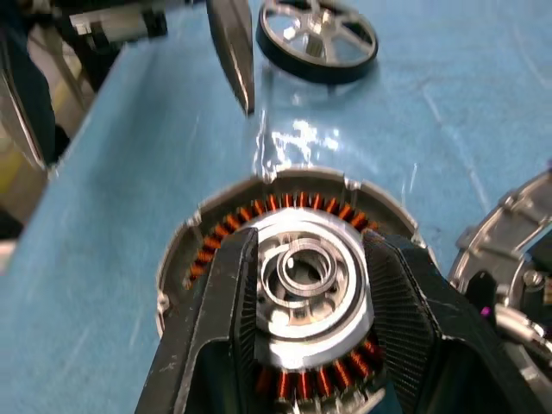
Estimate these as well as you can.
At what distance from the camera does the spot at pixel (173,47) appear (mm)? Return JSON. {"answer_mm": 291}
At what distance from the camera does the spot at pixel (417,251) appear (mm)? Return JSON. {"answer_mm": 78}
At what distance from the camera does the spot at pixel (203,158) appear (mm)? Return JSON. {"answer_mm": 207}
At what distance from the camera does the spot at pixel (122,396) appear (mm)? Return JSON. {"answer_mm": 133}
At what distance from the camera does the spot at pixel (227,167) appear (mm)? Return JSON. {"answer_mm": 201}
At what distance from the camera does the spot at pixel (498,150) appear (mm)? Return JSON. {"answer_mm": 190}
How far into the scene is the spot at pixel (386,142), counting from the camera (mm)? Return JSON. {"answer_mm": 201}
